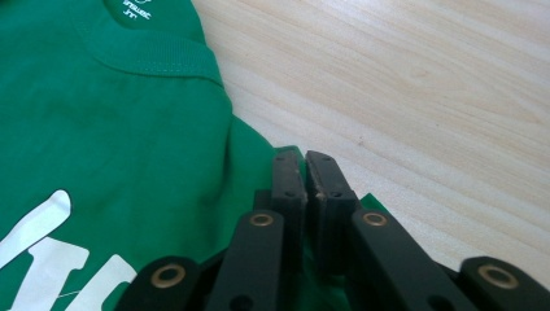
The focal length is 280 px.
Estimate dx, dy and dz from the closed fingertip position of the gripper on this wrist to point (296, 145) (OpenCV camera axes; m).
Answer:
(0.002, -0.012, 0.027)

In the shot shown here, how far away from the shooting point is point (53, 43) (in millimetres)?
119

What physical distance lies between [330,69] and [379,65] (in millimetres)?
27

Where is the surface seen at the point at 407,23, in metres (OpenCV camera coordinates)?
(0.075, -0.074, 0.157)

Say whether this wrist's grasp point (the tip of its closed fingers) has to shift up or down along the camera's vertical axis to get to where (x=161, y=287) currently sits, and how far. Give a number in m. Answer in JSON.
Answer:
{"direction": "down", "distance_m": 0.017}

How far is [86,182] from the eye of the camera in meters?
0.099

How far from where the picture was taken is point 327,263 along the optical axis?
7.9cm

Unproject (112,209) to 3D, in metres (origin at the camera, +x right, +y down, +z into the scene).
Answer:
(-0.056, 0.018, 0.096)

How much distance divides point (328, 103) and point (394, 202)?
59mm

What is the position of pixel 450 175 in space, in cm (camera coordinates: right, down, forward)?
(8.5, 0.9, 13.6)

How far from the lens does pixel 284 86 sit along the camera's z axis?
148 millimetres

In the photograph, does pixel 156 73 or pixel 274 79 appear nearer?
pixel 156 73

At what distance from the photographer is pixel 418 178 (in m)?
0.135

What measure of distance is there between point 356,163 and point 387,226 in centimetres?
7.2

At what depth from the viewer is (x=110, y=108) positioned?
0.109 m

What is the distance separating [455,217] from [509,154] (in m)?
0.043

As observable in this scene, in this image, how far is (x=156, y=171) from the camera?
9.8cm

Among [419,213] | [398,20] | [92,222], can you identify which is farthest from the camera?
[398,20]

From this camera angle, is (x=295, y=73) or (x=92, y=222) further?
(x=295, y=73)

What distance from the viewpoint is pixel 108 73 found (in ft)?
0.373

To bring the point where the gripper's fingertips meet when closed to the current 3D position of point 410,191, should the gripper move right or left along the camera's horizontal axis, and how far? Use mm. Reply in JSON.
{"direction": "right", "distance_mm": 56}

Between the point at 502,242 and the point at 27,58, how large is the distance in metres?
0.223

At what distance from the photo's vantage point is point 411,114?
5.65 inches

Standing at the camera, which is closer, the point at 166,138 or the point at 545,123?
the point at 166,138

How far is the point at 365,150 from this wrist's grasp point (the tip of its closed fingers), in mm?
45

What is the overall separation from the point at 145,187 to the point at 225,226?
3.0 centimetres

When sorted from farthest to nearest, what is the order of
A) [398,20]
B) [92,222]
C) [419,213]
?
[398,20] → [419,213] → [92,222]
